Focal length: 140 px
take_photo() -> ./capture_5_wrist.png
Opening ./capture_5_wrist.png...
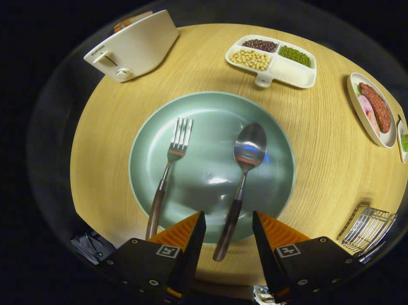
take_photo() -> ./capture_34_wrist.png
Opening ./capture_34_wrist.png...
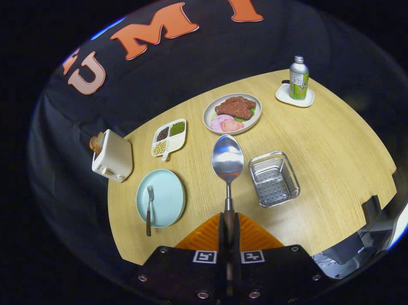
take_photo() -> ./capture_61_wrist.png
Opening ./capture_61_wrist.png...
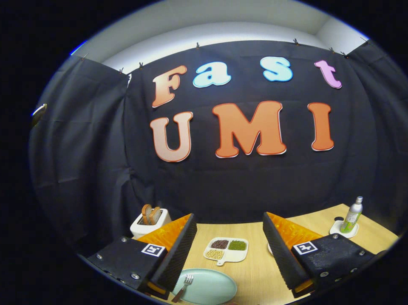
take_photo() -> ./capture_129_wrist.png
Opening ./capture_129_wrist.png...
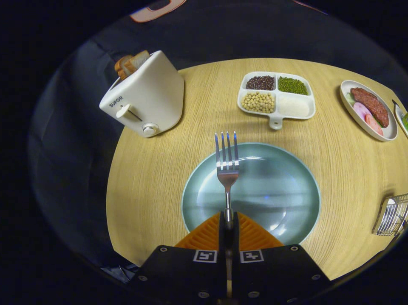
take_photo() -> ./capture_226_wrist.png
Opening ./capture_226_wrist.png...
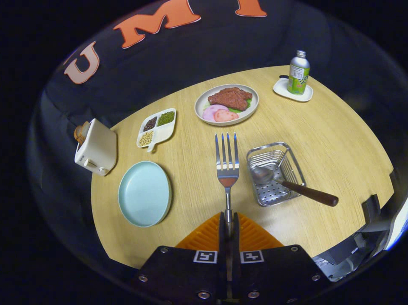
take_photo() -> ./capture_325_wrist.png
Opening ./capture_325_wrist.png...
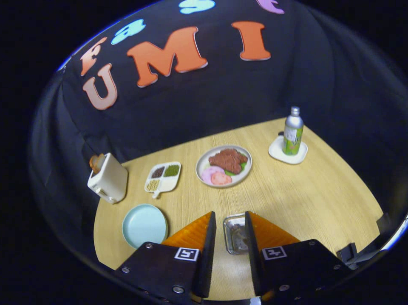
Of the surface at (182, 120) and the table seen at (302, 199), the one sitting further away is the surface at (182, 120).
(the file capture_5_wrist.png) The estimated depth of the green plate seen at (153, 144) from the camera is 19.3 cm.
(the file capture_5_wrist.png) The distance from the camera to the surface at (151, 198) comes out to 18.2 cm.
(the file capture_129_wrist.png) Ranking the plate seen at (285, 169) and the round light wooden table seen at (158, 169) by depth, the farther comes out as the round light wooden table.
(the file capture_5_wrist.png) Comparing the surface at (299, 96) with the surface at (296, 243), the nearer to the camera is the surface at (296, 243).
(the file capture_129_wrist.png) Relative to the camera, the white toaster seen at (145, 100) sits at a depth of 22.6 cm.
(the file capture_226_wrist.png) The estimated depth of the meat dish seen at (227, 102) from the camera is 38.9 cm.
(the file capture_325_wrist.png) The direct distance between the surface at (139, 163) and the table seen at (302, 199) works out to 81.2 cm.
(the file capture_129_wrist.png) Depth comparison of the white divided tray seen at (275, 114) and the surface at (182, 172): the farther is the surface at (182, 172).
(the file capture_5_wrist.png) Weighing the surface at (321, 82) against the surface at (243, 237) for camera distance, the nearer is the surface at (243, 237).
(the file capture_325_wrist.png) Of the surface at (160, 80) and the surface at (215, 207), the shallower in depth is the surface at (215, 207).
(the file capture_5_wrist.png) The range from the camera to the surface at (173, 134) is 19.0 cm.
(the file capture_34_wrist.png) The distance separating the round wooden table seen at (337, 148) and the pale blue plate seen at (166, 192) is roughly 51.9 cm.
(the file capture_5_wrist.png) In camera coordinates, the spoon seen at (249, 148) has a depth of 15.0 cm.
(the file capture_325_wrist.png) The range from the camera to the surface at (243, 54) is 48.0 cm.
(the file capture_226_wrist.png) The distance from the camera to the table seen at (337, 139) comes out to 24.0 cm.
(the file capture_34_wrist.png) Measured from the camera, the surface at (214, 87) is 70.5 cm away.
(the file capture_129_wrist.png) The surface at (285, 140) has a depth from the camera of 21.3 cm.
